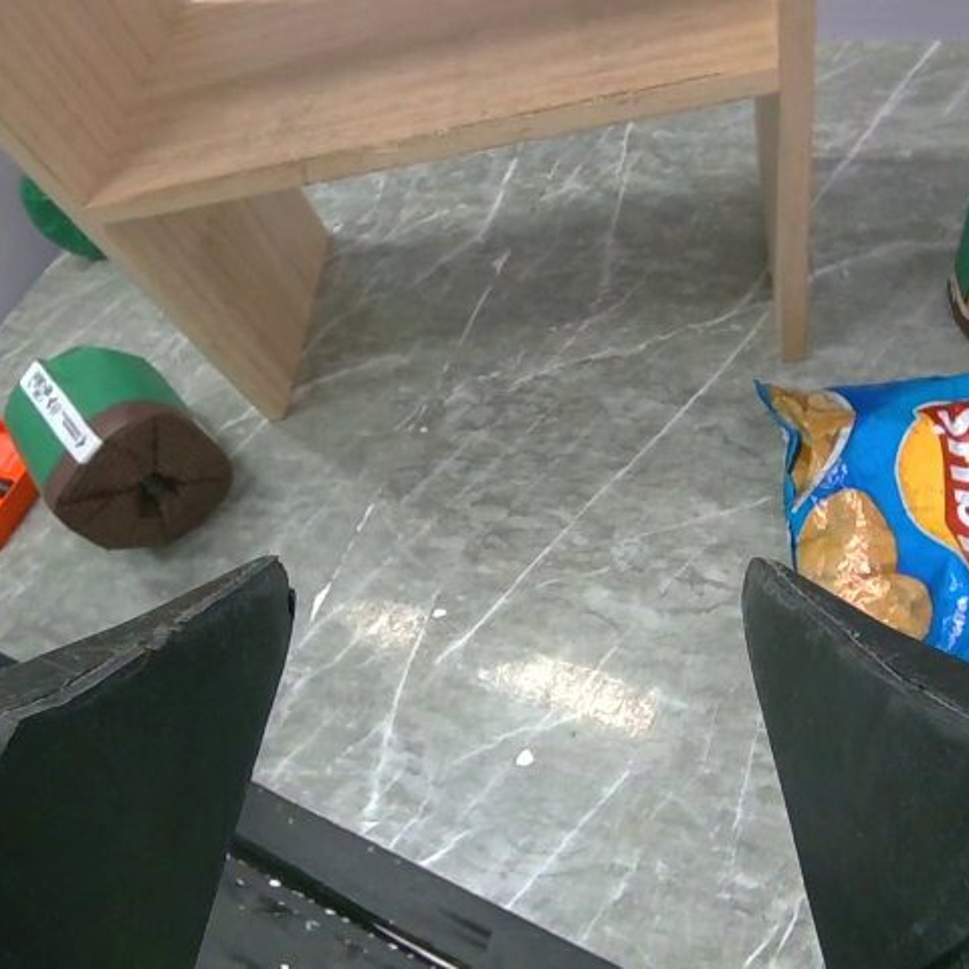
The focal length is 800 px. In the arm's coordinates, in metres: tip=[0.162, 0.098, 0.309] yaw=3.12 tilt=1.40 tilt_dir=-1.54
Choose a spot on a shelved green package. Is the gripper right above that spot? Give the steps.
Shelved green package: pixel (112, 445)
Going straight down, the gripper lands at: (699, 806)
Offset right in the image: about -0.336 m
Offset up in the image: about 0.208 m
Image right, in the arm's axes = (cos(yaw), sin(yaw)) = (cos(3.12), sin(3.12)) = (-1.000, 0.022)
Image up, in the arm's axes = (-sin(yaw), cos(yaw)) = (-0.022, -1.000)
Move = offset right * image right + offset up * image up = -0.336 * (-1.000, 0.022) + 0.208 * (-0.022, -1.000) = (0.331, -0.215) m
Target = tip + move = (0.162, 0.098) + (0.331, -0.215) = (0.493, -0.117) m
Length of the move = sqrt(0.331^2 + (-0.215)^2) = 0.395 m
Lined up (within 0.02 m)? 0.395 >= 0.02, so no
